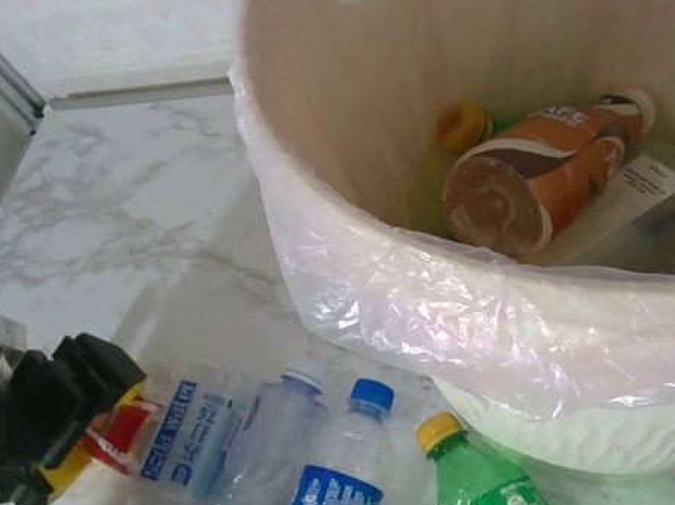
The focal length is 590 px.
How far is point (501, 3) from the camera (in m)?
0.312
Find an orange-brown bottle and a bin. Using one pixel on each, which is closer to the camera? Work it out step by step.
Orange-brown bottle: pixel (527, 181), depth ≈ 26.5 cm
Bin: pixel (610, 372), depth ≈ 12.9 cm
Depths: 12.9 < 26.5
Closer: bin
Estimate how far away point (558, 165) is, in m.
0.274
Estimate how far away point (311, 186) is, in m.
0.158
